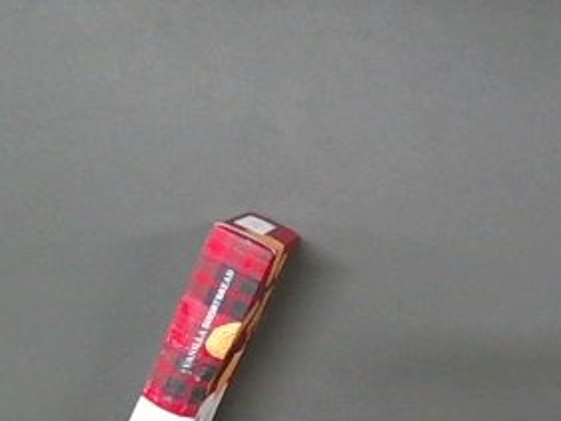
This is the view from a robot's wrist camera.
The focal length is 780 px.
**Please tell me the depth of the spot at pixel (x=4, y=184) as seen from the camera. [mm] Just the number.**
583

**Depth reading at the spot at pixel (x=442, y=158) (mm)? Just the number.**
540

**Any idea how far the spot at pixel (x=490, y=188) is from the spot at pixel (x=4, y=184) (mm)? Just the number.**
339

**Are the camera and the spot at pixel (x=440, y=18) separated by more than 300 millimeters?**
Yes

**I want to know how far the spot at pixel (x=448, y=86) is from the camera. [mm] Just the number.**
537

